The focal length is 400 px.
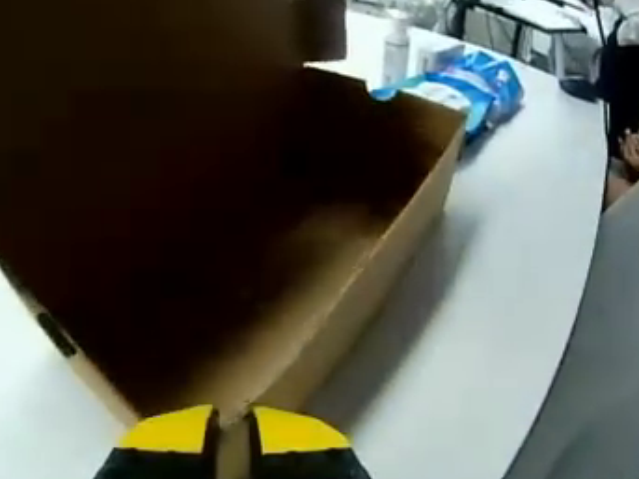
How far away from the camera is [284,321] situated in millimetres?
241

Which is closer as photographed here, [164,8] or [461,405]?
[164,8]

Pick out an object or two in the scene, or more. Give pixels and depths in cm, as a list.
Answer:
- shoe box (239,276): 26.3 cm

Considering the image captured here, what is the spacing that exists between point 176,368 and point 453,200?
0.272 metres

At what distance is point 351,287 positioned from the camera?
16.3 cm

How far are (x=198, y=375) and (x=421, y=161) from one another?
0.784ft

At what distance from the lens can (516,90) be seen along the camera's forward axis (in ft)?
1.652

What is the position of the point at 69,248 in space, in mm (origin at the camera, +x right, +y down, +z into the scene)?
(-139, 6, 189)

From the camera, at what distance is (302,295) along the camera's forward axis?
0.257m

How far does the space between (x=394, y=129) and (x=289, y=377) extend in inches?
9.36

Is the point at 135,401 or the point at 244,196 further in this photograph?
the point at 244,196

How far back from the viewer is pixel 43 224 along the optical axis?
169 millimetres

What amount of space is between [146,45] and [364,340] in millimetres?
212

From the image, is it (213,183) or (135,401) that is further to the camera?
(213,183)

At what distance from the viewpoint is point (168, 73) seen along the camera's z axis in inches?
7.80

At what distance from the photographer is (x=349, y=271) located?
275 millimetres

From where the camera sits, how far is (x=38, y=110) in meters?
0.142

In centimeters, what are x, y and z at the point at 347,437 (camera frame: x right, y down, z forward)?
(1.9, 10.4, 19.2)
